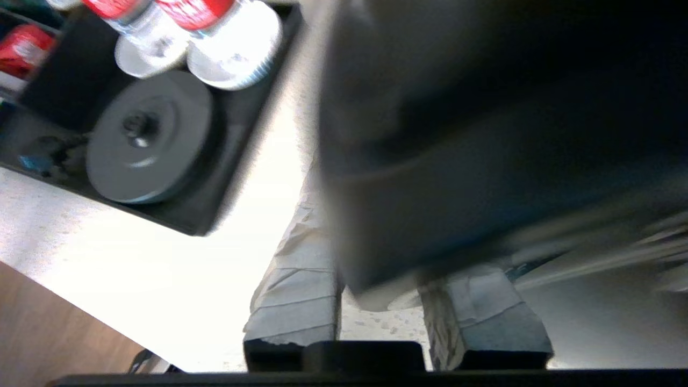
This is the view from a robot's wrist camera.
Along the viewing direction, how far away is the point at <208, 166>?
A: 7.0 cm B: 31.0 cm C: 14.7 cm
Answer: B
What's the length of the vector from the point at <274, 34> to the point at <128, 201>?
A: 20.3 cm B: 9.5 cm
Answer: A
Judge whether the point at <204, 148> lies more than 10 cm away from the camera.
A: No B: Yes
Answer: B
